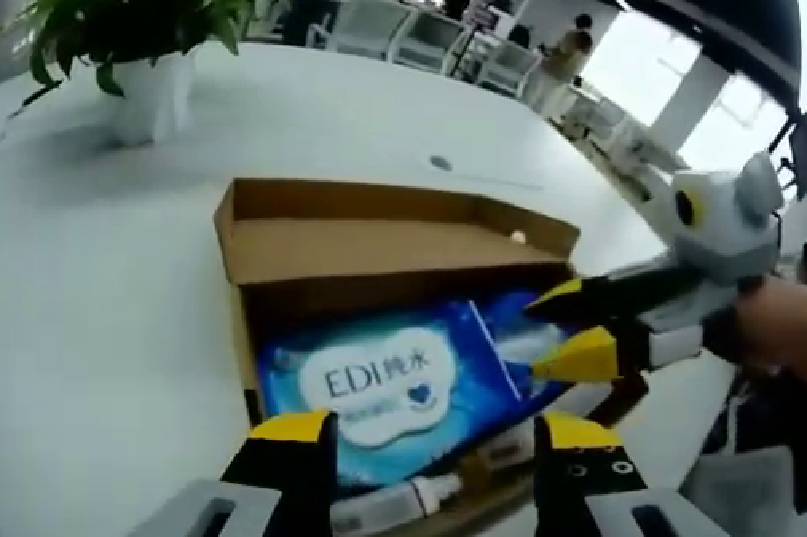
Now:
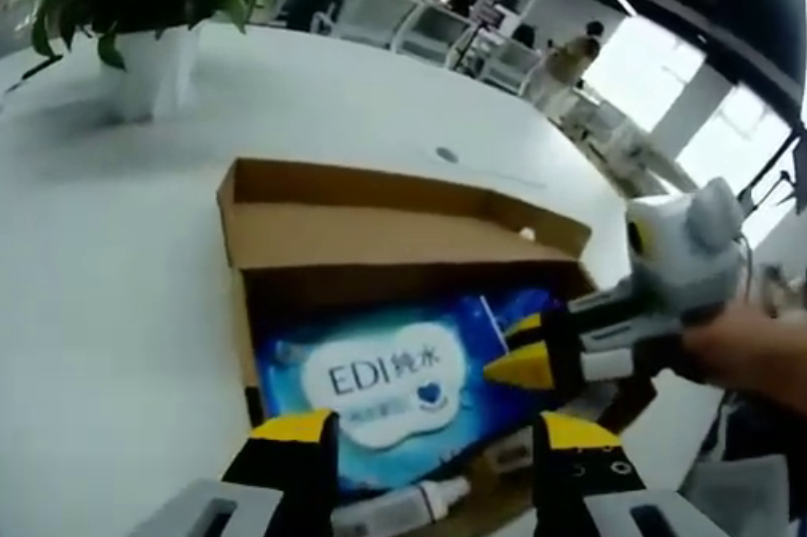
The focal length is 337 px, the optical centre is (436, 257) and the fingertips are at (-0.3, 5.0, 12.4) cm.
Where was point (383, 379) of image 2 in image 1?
[376, 381]
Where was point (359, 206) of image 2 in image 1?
[353, 218]
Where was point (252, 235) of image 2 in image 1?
[250, 251]
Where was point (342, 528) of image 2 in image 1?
[337, 522]
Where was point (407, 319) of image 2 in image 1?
[399, 324]
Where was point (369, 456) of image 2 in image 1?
[363, 454]
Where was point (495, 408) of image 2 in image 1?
[484, 408]
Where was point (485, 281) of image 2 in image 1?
[474, 285]
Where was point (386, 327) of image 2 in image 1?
[379, 333]
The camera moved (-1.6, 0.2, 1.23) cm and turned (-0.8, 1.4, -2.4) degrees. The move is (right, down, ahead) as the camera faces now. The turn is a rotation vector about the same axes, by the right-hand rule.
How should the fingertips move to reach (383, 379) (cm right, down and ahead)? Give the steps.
Match in image 1: (376, 381)
Lens distortion: too large to triangulate
Depth ≈ 20.1 cm
Right of the camera ≈ -3.4 cm
Down from the camera ≈ 7.7 cm
From the fingertips = (right, down, depth) - fingertips = (-3.4, 7.7, 20.1) - (-0.3, 5.0, 12.4) = (-3.1, 2.7, 7.7) cm
Between the fingers? no
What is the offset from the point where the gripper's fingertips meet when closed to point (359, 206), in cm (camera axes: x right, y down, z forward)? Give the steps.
Match in image 1: (353, 218)
Lens distortion: small
Without the rotation = (353, 218) rotated by (0.8, -1.4, 2.4) degrees = (346, 209)
Shift in x = 346 - 359 = -13 px
Pixels from centre = 346 - 436 = -90 px
Depth = (focal length · move right - pixels from centre · move ahead) / shift = (337 · (-1.6) - (-90) · 1.23) / (-13) = (-539.2 - (-110.7)) / (-13) = -428.5 / (-13) = 33.0 cm
Right of the camera ≈ -7.8 cm
Down from the camera ≈ -5.2 cm
From the fingertips = (right, down, depth) - fingertips = (-7.8, -5.2, 33.0) - (-0.3, 5.0, 12.4) = (-7.5, -10.2, 20.6) cm
Between the fingers? no
